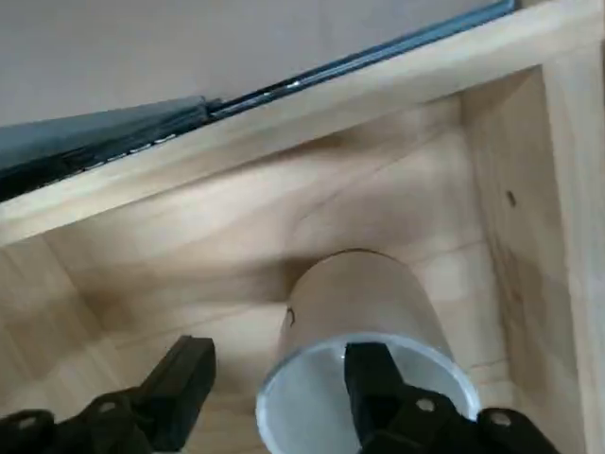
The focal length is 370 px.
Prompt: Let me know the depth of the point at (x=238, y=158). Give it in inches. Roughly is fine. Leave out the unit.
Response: 5

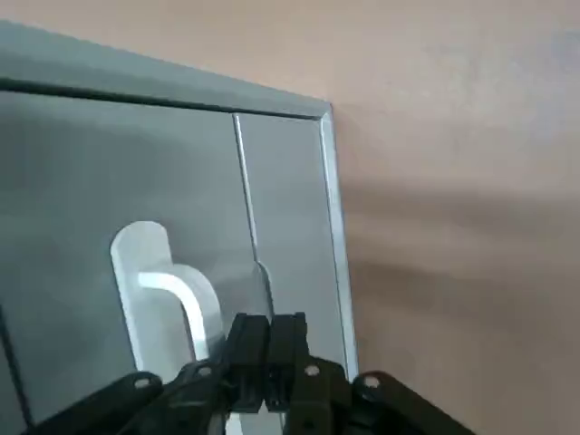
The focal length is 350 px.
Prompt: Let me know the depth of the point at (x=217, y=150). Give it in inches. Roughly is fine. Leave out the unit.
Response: 8

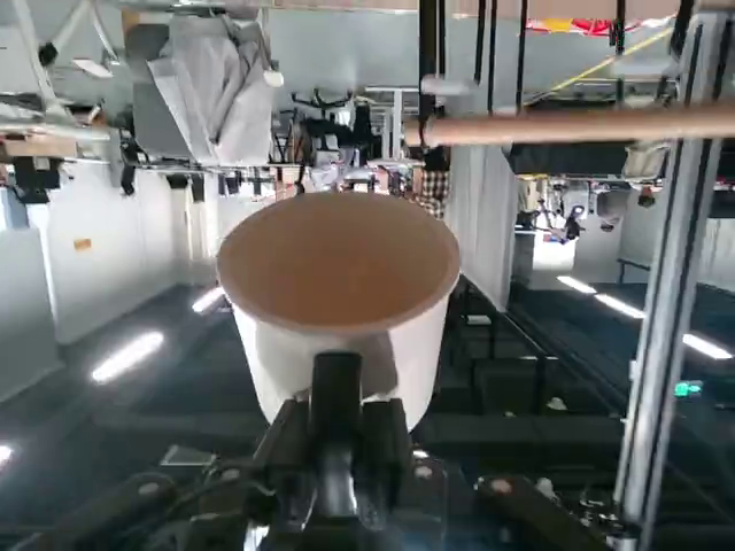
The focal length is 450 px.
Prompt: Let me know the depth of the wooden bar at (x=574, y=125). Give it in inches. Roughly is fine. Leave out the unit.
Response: 8

